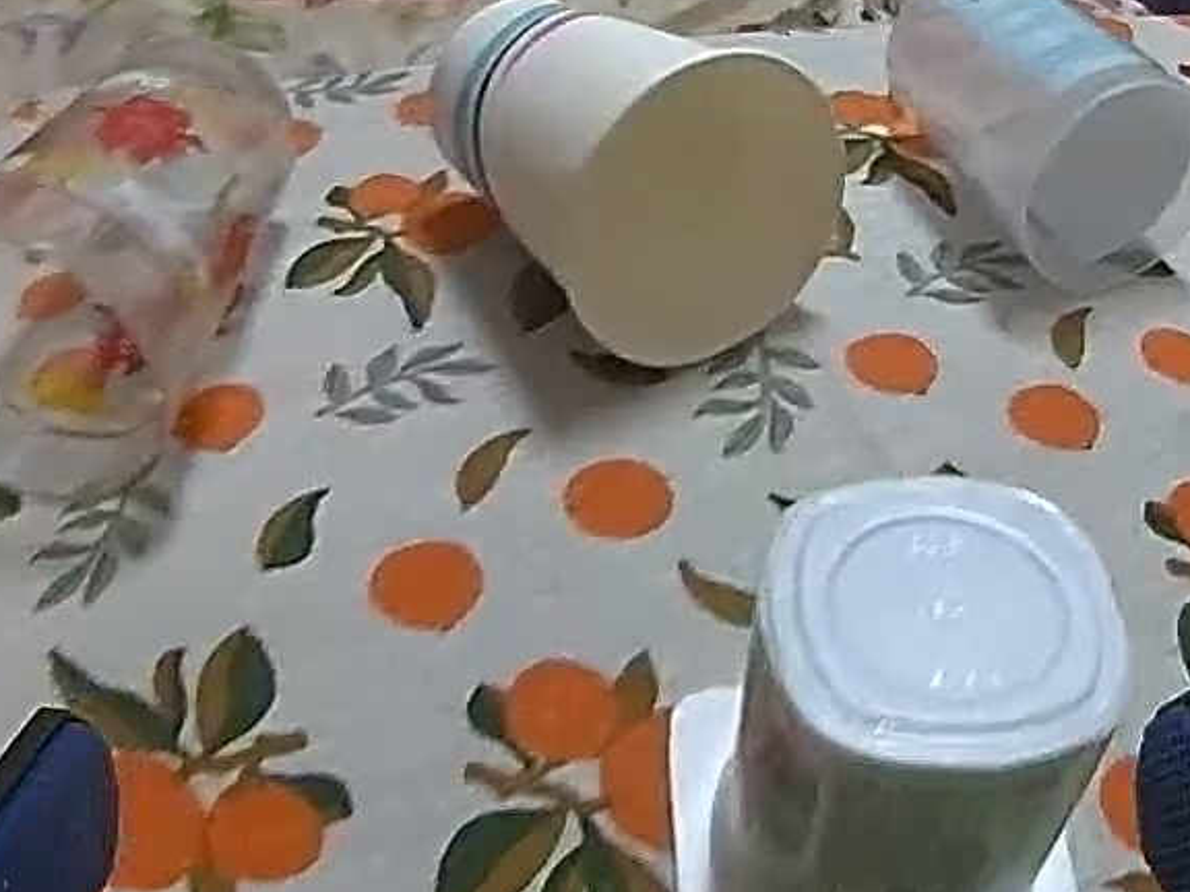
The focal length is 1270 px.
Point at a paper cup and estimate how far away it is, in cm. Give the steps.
Pixel: (672, 176)
Opposite edges: (526, 245), (767, 54)
Apparent span = sqrt((767 - 526)**2 + (245 - 54)**2) = 308 px
Real span ~ 6.2 cm
Distance from the camera = focal length * real span / apparent span = 1270 * 6.2 / 308 = 25.6 cm
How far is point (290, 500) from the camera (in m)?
0.247
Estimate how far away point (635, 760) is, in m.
0.202
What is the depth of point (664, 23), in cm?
102.8
